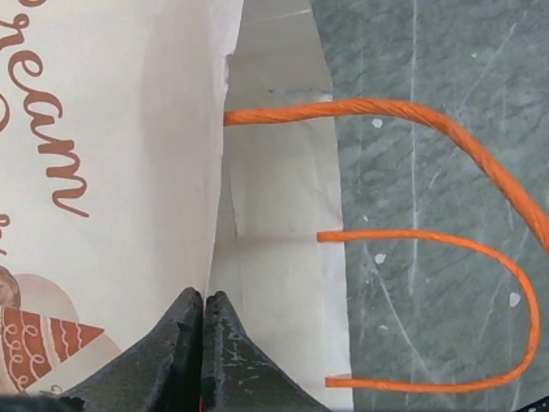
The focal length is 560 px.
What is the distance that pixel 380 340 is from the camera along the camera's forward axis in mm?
383

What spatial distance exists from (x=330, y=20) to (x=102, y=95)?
0.19m

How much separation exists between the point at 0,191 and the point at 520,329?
14.09 inches

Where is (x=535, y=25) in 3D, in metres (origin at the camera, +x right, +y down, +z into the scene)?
(0.199, -0.139, 0.455)

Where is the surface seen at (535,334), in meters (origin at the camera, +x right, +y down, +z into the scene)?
(0.183, 0.091, 0.409)

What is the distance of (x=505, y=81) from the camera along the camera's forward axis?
1.443 ft

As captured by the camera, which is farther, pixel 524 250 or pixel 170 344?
pixel 524 250

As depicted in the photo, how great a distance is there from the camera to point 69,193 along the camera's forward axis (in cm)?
29.0

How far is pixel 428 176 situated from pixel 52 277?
0.864 ft

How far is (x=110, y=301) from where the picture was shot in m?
0.29

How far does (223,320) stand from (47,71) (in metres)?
0.23

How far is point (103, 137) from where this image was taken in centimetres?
28.9

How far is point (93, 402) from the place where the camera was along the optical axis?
0.07m

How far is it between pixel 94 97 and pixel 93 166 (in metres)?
0.04

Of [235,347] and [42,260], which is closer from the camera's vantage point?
[235,347]

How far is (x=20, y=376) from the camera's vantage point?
28.3cm

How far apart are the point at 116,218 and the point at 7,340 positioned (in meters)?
0.09

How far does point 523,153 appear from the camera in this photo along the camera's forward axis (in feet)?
1.43

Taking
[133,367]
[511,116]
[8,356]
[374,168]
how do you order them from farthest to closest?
[511,116] → [374,168] → [8,356] → [133,367]

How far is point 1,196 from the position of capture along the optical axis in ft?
0.96

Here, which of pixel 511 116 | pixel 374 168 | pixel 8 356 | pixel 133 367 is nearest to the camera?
pixel 133 367

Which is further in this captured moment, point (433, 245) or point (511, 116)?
point (511, 116)

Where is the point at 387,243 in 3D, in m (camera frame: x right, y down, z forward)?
(0.077, 0.026, 0.395)
